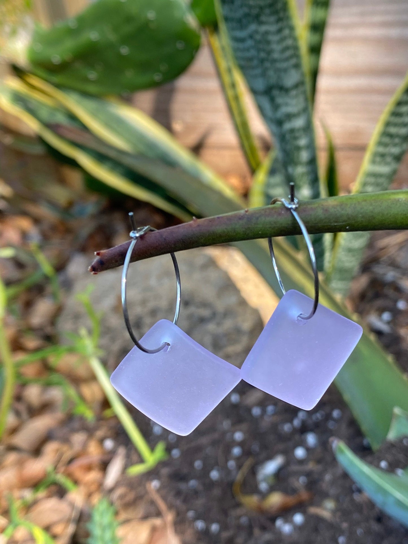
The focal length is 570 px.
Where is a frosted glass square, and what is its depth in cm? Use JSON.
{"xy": [173, 379], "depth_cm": 12.9}
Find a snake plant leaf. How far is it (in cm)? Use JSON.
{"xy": [135, 134], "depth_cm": 33.1}
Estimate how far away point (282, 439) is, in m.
0.232
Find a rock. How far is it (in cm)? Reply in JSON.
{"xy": [158, 303], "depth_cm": 28.4}
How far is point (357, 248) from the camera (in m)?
0.244
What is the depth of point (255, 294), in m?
0.294
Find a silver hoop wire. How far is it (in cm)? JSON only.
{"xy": [125, 270], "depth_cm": 11.8}
